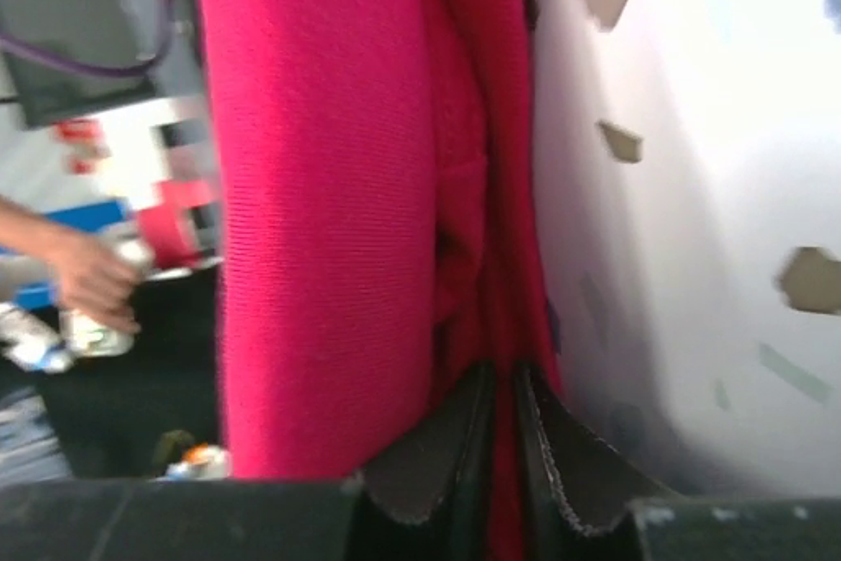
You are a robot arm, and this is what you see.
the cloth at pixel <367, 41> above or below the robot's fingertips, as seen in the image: Above.
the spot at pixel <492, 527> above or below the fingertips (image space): Below.
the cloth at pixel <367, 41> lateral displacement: 0.02 m to the left.
